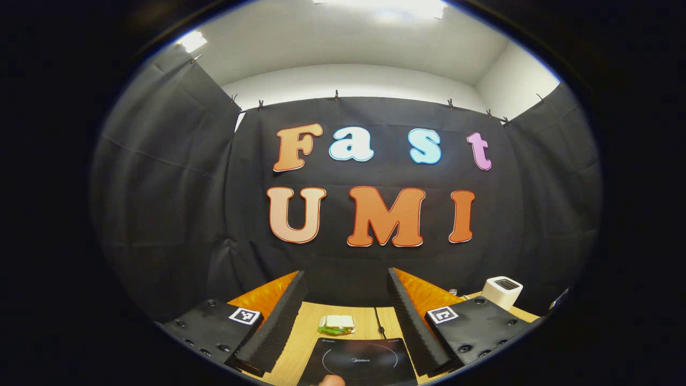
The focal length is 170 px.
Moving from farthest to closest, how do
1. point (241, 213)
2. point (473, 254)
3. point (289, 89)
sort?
1. point (289, 89)
2. point (241, 213)
3. point (473, 254)

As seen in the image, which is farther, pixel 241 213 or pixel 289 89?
pixel 289 89

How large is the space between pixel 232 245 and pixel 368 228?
75.3cm

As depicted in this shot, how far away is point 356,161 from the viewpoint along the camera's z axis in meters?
0.837

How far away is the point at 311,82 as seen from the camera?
1.291 metres

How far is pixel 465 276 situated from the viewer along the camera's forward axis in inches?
24.10

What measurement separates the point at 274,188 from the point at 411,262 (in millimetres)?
824

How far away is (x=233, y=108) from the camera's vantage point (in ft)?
3.133

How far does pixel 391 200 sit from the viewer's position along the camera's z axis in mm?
783

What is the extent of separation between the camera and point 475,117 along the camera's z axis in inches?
30.96

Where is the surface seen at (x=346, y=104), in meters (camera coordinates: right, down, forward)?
(0.031, -0.648, 0.951)

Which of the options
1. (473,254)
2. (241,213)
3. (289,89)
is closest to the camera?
(473,254)

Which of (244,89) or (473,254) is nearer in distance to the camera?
(473,254)

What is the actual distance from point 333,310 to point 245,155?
1.113 metres

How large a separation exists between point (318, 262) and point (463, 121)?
50.64 inches

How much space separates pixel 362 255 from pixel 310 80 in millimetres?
1731

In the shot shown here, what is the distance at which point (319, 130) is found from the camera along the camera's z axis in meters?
0.903

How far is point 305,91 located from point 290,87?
0.227m

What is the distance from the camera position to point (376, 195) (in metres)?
0.786

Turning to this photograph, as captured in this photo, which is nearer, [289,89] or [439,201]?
[439,201]

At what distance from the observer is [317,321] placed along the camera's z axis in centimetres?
54.3

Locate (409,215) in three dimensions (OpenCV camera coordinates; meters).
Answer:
(0.318, 0.110, 0.758)

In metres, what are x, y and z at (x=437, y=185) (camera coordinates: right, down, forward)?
(0.477, -0.051, 0.762)
